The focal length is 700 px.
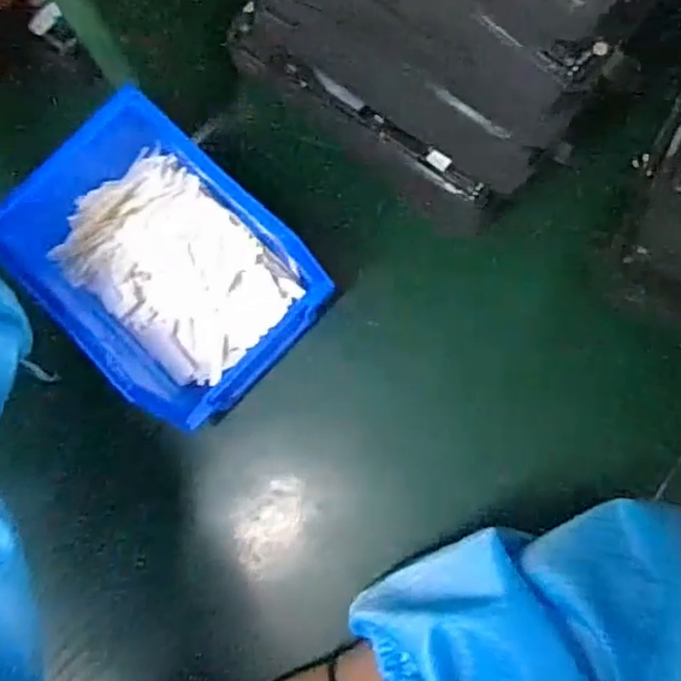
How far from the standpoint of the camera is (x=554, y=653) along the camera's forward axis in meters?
0.307

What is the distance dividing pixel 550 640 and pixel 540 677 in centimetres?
1.6

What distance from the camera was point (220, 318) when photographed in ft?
1.258

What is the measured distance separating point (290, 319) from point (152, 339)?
0.077 m

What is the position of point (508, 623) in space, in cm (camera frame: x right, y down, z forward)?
(7.3, 12.2, 31.2)

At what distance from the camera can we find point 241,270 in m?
0.376

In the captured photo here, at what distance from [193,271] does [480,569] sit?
20.7cm

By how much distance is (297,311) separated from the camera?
1.196 feet

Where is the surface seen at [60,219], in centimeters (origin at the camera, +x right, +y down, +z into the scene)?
(-14.9, -6.5, 37.6)

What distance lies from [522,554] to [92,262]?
265 mm

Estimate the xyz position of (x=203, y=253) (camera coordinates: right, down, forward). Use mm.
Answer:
(-73, -48, 377)

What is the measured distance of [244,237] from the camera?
378mm

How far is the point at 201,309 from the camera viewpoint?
15.05 inches

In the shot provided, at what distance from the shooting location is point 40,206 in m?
0.367

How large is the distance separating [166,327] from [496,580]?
20.9 cm

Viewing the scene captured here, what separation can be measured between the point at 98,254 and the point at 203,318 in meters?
0.066

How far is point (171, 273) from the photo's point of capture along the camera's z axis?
0.380m

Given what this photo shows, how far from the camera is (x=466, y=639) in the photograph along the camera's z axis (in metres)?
0.316
